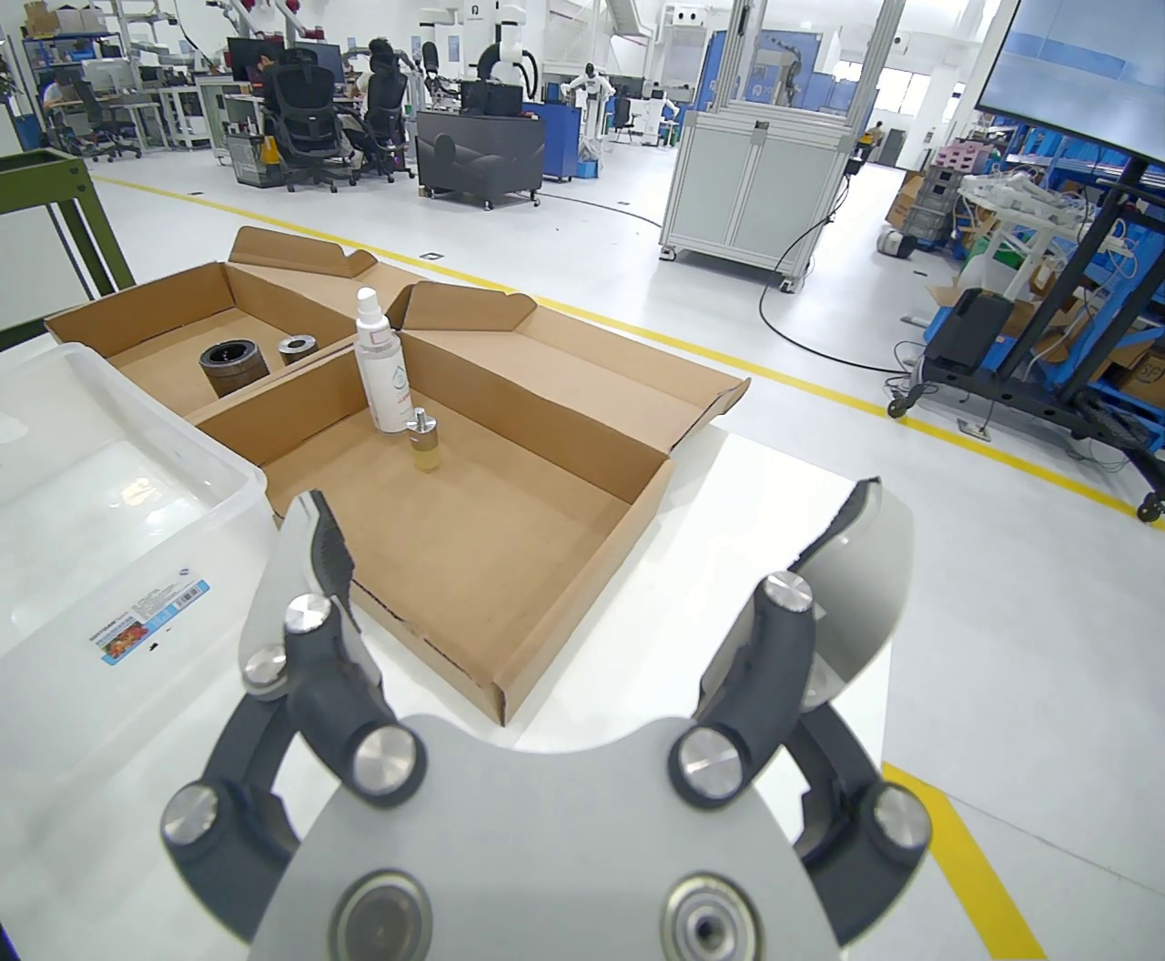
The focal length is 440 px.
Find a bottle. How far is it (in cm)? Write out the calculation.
Position in the image: (379, 372)
Opposite edges: (364, 287), (396, 434)
Apparent size = sqrt((396 - 364)^2 + (434 - 287)^2) = 150 px
Real size: about 14.2 cm
Depth = focal length * real size / apparent size = 440 * 14.2 / 150 = 41.7 cm
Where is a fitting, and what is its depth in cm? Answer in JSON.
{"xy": [423, 443], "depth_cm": 39.8}
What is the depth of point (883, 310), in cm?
256.8
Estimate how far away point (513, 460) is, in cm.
43.8
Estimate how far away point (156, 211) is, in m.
2.819
